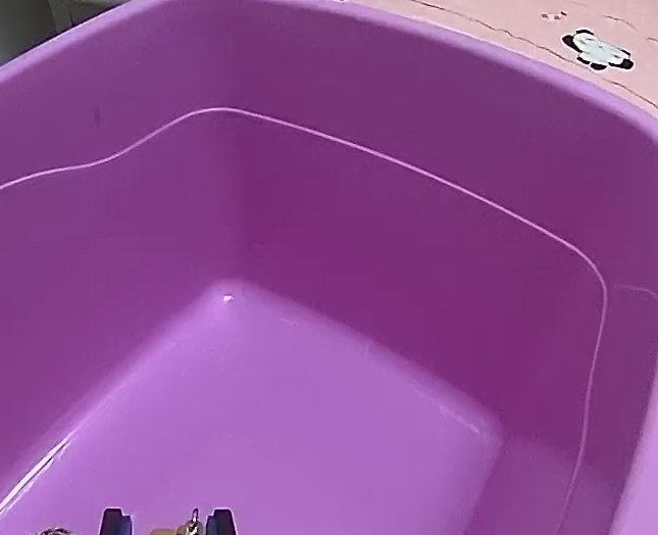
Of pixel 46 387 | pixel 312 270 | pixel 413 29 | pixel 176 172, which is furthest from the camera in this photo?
pixel 312 270

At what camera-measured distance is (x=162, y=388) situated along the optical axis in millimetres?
326

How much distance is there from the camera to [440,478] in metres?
0.30

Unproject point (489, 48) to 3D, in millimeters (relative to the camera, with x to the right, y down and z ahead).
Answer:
(69, -90, 241)

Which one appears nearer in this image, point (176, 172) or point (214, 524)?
point (214, 524)

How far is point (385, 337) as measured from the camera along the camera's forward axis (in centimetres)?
34.4

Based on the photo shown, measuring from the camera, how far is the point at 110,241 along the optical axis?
29.1cm

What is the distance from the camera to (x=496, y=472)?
0.30 meters

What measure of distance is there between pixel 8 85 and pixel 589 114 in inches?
8.68

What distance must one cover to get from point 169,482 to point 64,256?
0.12 metres

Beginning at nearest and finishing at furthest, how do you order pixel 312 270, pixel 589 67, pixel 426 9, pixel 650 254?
pixel 650 254 → pixel 312 270 → pixel 589 67 → pixel 426 9

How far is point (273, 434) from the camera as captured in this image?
0.31 m

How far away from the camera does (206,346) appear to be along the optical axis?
0.35m

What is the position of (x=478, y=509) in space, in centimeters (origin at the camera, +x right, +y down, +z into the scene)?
(7.7, 11.2, 28.3)

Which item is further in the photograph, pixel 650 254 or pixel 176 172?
pixel 176 172

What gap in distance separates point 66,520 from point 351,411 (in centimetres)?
15.7

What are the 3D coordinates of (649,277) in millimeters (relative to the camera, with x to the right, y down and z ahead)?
(102, -2, 179)

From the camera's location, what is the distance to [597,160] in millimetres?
229

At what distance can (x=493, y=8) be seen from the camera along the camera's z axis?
29.80 inches

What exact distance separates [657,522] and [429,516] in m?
0.20

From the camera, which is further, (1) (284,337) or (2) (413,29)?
(1) (284,337)

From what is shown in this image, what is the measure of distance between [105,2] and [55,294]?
2.600 feet

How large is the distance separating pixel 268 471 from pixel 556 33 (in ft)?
2.22
